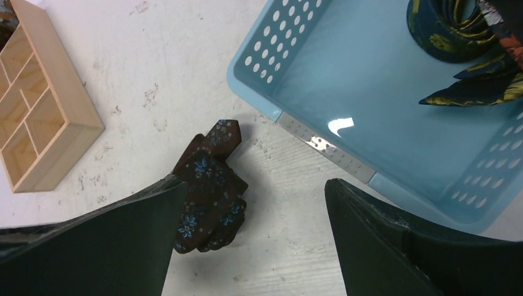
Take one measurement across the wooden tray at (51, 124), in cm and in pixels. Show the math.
True size ≈ 29.7 cm
Opposite edges: (52, 24), (52, 189)
Size in pixels = 189 - 24 = 165 px
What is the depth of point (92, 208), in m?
0.403
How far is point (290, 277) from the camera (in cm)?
27.5
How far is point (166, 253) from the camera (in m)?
0.123
